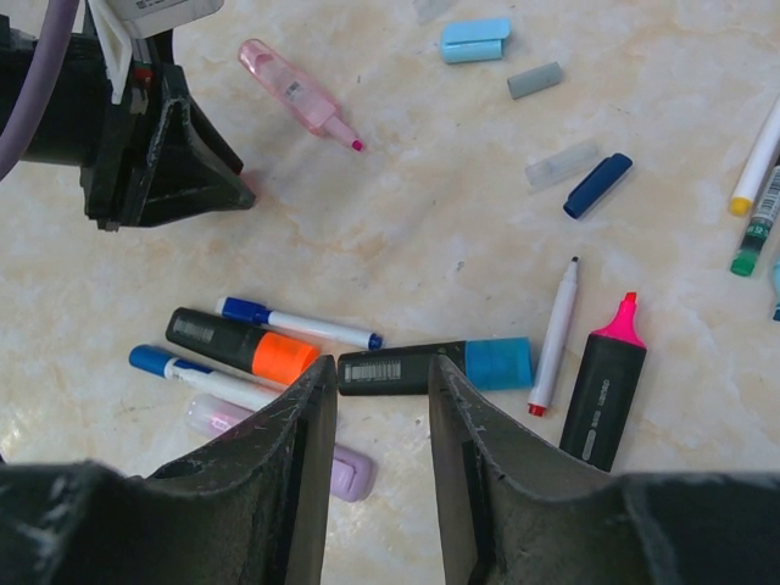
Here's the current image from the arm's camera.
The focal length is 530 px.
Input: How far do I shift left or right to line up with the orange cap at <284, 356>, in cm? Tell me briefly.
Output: 6.1 cm to the left, approximately.
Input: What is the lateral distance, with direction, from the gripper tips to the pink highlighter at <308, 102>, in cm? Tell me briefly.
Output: Looks like 5.5 cm to the left.
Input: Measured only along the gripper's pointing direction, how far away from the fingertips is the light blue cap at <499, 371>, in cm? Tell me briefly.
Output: About 6.2 cm.
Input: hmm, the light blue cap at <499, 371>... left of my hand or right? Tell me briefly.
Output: Right, no doubt.
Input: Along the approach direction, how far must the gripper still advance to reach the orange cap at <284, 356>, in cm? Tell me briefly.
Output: Close to 8.8 cm.
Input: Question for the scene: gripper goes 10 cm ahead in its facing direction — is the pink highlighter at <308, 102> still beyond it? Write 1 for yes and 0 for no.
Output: 1
